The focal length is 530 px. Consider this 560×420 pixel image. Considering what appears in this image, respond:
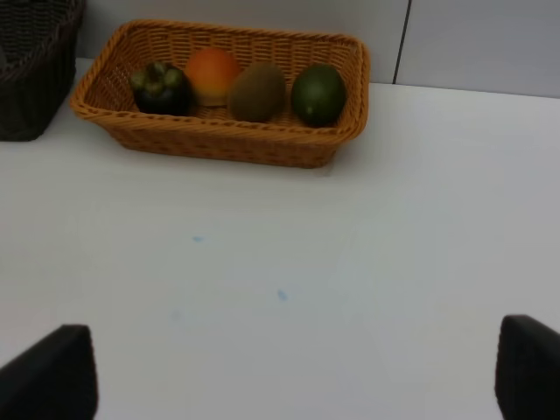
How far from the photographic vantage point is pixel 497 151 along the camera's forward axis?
60.4 centimetres

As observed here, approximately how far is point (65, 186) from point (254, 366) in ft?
0.912

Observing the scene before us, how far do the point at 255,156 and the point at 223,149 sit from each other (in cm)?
3.4

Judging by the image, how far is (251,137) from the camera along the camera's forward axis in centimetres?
51.7

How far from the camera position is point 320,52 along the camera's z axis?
2.170ft

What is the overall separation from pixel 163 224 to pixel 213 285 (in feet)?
0.294

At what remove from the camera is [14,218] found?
51.5 cm

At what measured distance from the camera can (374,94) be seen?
67.3cm

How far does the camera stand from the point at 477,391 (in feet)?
1.344

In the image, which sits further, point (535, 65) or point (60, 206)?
point (535, 65)

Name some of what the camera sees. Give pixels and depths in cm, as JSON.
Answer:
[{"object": "dark basket", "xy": [36, 52], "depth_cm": 53.9}, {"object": "orange basket", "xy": [218, 145], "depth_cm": 55.2}]

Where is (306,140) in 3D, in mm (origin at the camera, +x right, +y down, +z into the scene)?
(24, -68, 512)

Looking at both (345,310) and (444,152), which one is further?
(444,152)

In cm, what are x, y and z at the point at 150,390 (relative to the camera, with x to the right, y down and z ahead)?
(-9.8, 13.5, 40.2)

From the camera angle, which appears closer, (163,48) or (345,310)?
(345,310)

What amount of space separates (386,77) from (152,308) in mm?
422

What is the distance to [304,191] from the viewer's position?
55.2cm

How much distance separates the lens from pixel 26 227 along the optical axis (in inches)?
19.99
